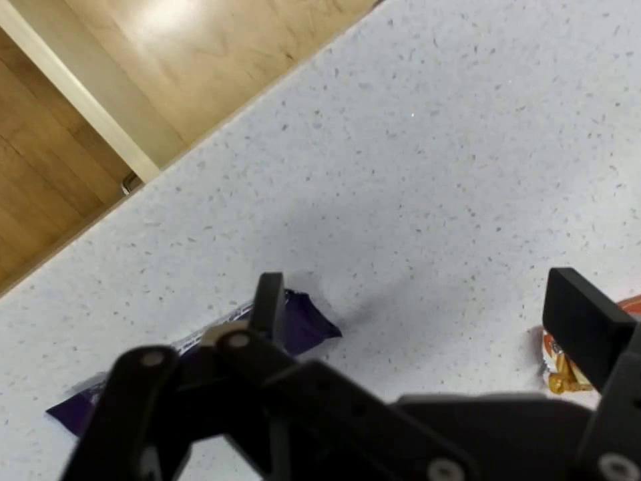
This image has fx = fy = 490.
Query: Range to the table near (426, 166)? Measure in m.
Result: Around 0.240 m
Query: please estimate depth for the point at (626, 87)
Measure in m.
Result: Around 0.235 m
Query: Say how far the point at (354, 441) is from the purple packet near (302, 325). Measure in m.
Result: Around 0.166 m
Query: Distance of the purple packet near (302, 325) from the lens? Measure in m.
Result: Around 0.242 m
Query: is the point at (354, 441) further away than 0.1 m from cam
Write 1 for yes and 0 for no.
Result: 0
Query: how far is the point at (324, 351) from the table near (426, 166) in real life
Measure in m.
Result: Around 0.116 m
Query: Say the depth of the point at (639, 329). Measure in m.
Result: Around 0.112 m
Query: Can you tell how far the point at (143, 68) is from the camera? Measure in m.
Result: Around 0.353 m
